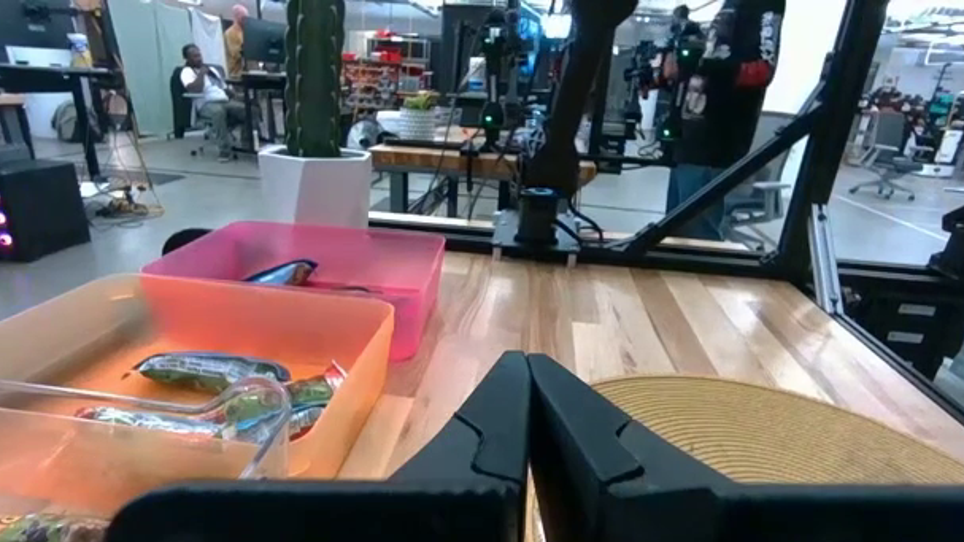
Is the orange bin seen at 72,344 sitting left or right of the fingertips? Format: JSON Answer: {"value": "left"}
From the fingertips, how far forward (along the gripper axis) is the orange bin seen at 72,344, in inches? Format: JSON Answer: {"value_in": 10.4}
